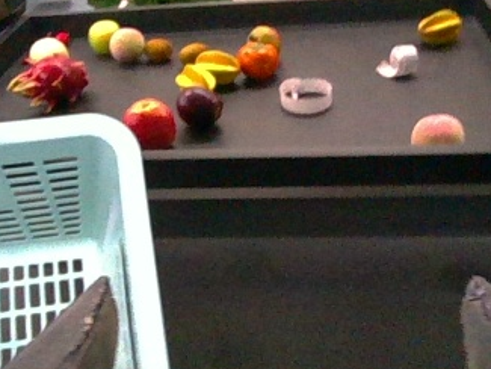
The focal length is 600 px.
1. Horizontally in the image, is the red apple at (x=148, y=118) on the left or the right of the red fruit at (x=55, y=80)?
right
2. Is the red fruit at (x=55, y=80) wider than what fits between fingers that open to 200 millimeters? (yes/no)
no
